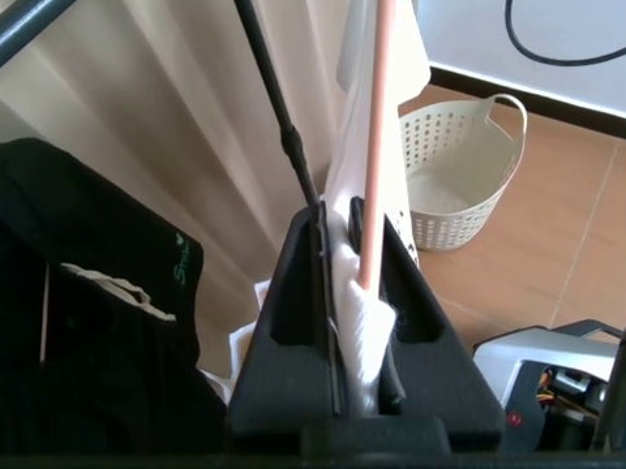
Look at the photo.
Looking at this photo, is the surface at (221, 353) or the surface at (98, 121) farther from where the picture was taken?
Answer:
The surface at (221, 353)
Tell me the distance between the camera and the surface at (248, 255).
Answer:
126.4 centimeters
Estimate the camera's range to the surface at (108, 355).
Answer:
39.6 centimeters
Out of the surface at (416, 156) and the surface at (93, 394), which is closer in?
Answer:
The surface at (93, 394)
